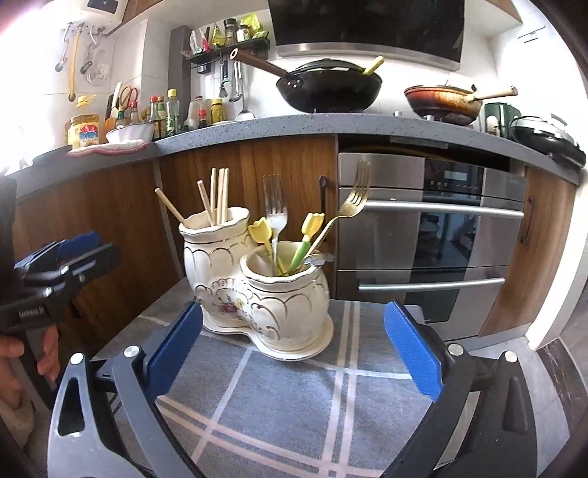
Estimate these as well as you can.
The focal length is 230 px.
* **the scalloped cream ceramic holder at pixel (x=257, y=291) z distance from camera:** 20 centimetres
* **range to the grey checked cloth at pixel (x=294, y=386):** 20 centimetres
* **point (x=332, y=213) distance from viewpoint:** 50 centimetres
